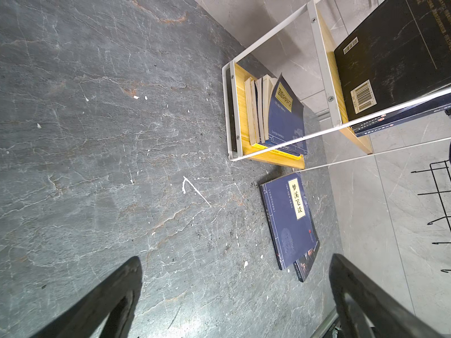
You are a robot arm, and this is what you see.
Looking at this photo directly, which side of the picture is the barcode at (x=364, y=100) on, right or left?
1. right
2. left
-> 1. right
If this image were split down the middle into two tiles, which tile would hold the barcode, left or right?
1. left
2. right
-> 2. right
